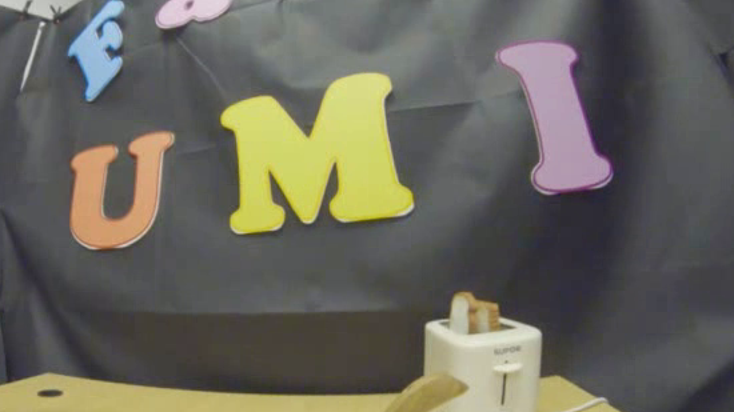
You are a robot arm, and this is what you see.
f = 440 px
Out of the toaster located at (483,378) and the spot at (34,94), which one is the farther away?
The spot at (34,94).

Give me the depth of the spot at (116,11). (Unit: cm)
About 108.7 cm.

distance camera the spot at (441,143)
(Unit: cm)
About 76.6 cm.

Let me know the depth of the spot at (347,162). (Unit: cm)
About 79.5 cm.

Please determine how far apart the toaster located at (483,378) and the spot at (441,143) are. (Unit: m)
About 0.445 m.

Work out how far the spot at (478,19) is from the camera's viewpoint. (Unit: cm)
About 79.3 cm.

